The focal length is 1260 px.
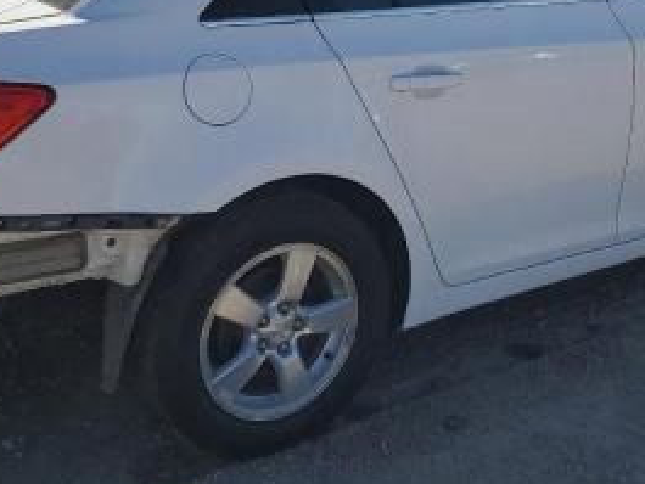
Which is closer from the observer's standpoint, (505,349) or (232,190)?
(232,190)

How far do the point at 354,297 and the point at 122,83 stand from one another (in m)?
0.93

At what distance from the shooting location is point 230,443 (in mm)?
3414

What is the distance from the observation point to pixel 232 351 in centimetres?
341

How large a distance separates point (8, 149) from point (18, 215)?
156 millimetres

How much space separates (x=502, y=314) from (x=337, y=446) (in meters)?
1.04

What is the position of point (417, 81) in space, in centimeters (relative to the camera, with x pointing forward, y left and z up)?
(337, -26, 43)

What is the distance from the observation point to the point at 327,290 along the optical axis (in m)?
3.49

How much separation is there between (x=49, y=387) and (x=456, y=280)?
1.26 metres

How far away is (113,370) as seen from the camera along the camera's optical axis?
10.7 ft

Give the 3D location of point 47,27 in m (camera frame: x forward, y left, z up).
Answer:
(2.99, 0.66, 0.51)

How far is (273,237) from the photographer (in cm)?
322

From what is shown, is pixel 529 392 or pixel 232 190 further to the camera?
pixel 529 392

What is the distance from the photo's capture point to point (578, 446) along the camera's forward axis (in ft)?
11.8

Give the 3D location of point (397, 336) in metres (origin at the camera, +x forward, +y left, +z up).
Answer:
(4.24, -0.25, -0.31)

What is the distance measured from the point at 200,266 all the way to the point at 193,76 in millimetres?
471

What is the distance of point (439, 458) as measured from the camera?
11.6ft

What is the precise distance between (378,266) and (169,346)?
63 centimetres

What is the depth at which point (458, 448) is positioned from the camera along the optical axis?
3579 mm

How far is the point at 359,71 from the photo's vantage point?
10.8 feet
